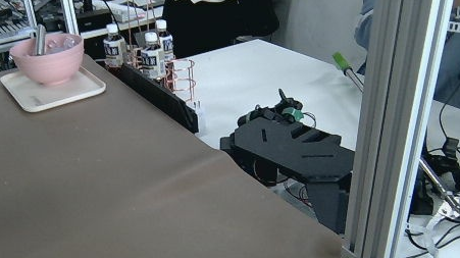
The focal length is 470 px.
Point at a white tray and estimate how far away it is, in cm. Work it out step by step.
Pixel: (36, 98)
Edge pixels: (10, 92), (105, 86)
Apparent size = √((105 - 10)² + (92 - 86)²) = 95 px
True size ≈ 26.2 cm
Depth = focal length · true size / apparent size = 470 · 26.2 / 95 = 129.6 cm
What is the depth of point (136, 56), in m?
1.321
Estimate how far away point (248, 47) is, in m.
1.738
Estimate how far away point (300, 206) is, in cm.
84.4
